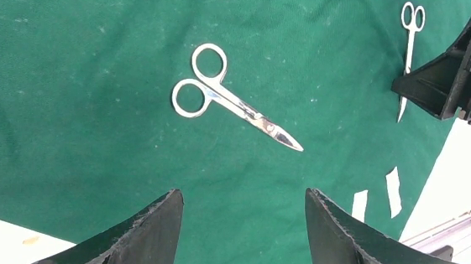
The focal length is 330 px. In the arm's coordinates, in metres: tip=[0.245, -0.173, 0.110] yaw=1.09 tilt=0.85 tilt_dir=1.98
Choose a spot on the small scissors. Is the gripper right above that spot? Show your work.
Small scissors: pixel (209, 85)
Spot straight below the gripper: (165, 149)
Offset right in the picture ~ 0.035 m
Offset up in the picture ~ 0.042 m
Picture right, in the arm's axes = (cos(yaw), sin(yaw)) = (cos(1.09), sin(1.09)) = (0.462, 0.887)
Picture up, in the arm's axes = (-sin(yaw), cos(yaw)) = (-0.887, 0.462)
Move = offset right * picture right + offset up * picture up = 0.035 * (0.462, 0.887) + 0.042 * (-0.887, 0.462) = (-0.021, 0.050) m
New position = tip + move = (0.245, -0.173) + (-0.021, 0.050) = (0.224, -0.123) m
Length of the move = sqrt((-0.021)**2 + 0.050**2) = 0.054 m
Lined up (within 0.02 m)? 0.054 >= 0.02, so no
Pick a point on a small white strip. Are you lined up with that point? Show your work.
Small white strip: pixel (392, 178)
Spot straight below the gripper: (165, 149)
Offset right in the picture ~ 0.291 m
Offset up in the picture ~ -0.083 m
Picture right, in the arm's axes = (cos(yaw), sin(yaw)) = (cos(1.09), sin(1.09)) = (0.462, 0.887)
Picture up, in the arm's axes = (-sin(yaw), cos(yaw)) = (-0.887, 0.462)
Move = offset right * picture right + offset up * picture up = 0.291 * (0.462, 0.887) + (-0.083) * (-0.887, 0.462) = (0.208, 0.220) m
New position = tip + move = (0.245, -0.173) + (0.208, 0.220) = (0.453, 0.047) m
Length of the move = sqrt(0.208**2 + 0.220**2) = 0.303 m
Lined up (within 0.02 m)? 0.303 >= 0.02, so no
